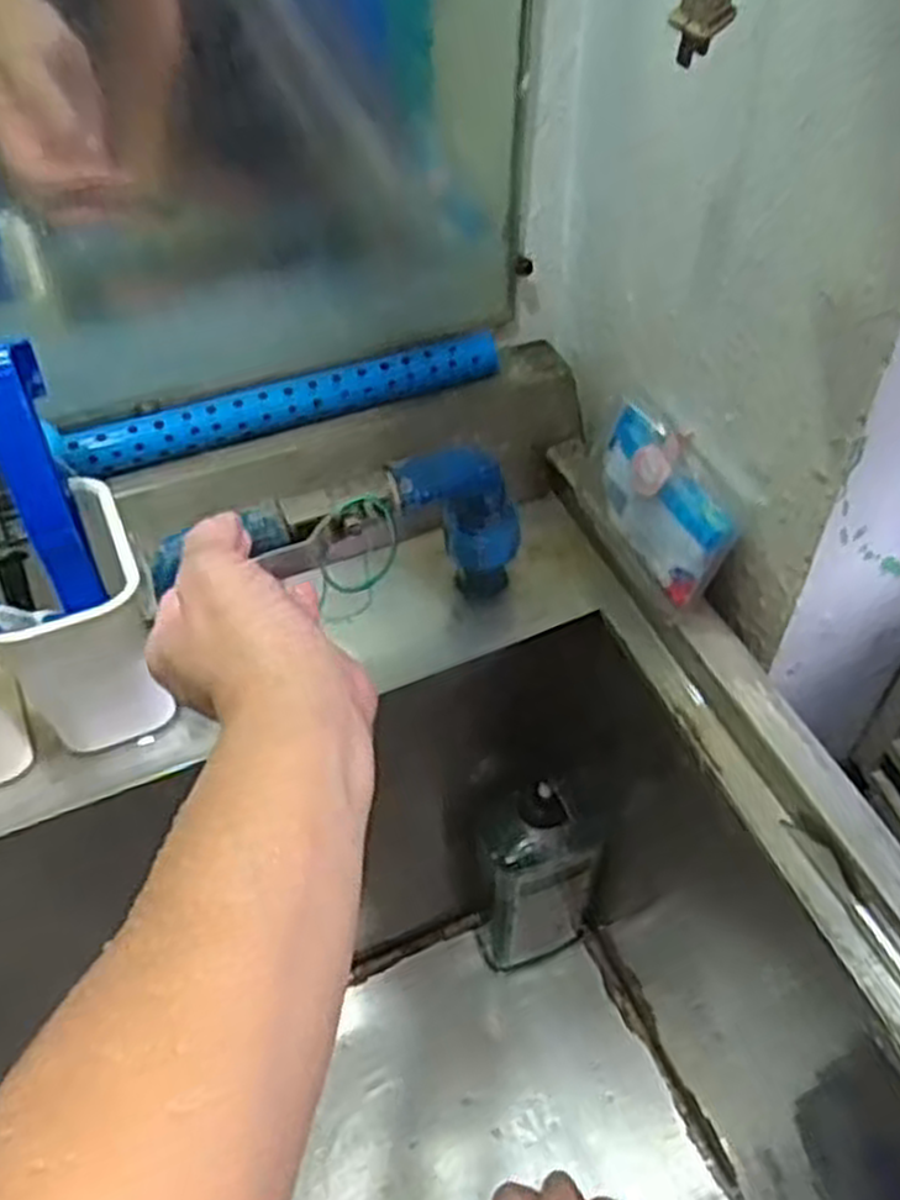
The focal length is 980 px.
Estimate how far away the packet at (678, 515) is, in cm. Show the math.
Edges: (613, 422), (720, 567)
Physical size ≈ 10.3 cm
Size in pixels = √((720 − 613)² + (567 − 422)²) = 180 px
Distance = focal length × physical size / size in pixels = 980 × 10.3 / 180 = 56.1 cm
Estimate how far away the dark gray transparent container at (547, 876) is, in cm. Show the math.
Edges: (539, 780), (536, 962)
Physical size ≈ 14.2 cm
Size in pixels = √((539 − 536)² + (962 − 780)²) = 182 px
Distance = focal length × physical size / size in pixels = 980 × 14.2 / 182 = 76.5 cm
